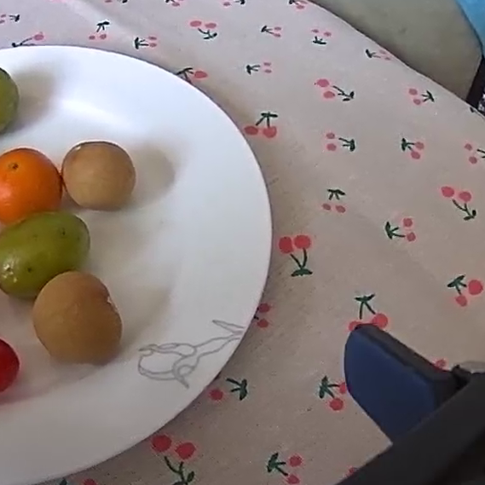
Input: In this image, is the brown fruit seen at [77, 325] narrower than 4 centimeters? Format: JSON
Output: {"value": true}
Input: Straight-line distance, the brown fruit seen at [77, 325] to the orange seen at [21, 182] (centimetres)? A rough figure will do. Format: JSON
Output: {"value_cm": 6}
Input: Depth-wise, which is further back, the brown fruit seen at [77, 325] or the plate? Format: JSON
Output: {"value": "plate"}
